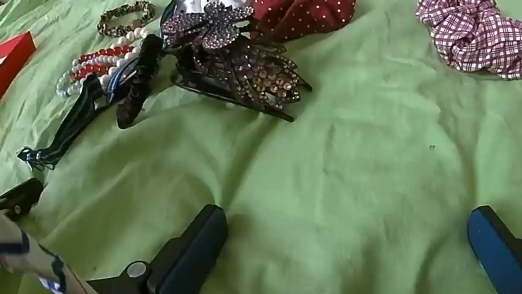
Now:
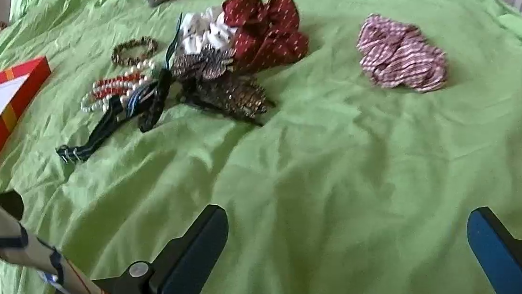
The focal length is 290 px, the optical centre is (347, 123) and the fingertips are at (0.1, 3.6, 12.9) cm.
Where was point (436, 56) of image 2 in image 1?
out of view
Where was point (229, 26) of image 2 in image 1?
out of view
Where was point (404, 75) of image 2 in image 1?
[490, 56]
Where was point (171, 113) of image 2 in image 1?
[161, 99]
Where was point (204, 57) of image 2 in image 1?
[208, 18]
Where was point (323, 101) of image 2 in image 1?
[383, 87]
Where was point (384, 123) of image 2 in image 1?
[470, 125]
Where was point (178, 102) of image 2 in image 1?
[173, 83]
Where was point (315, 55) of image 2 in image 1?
[363, 23]
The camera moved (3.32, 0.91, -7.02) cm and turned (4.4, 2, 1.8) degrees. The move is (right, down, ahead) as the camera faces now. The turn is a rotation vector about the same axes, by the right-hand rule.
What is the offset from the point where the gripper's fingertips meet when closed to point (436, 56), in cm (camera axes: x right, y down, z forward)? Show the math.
Match in image 1: out of view, so can't triangulate
Depth ~ 23.3 cm
Right of the camera ~ 7.6 cm
Down from the camera ~ -5.7 cm
Offset = (right, down, depth) - fingertips = (7.6, -5.7, 23.3) - (0.1, 3.6, 12.9) = (7.5, -9.3, 10.4) cm
Would closing now pinch that exact spot? no
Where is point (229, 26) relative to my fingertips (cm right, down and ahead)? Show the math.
Match in image 1: out of view, so can't triangulate
Depth ~ 25.6 cm
Right of the camera ~ -11.6 cm
Down from the camera ~ -9.5 cm
Offset = (right, down, depth) - fingertips = (-11.6, -9.5, 25.6) - (0.1, 3.6, 12.9) = (-11.7, -13.1, 12.7) cm
Would closing now pinch that exact spot? no
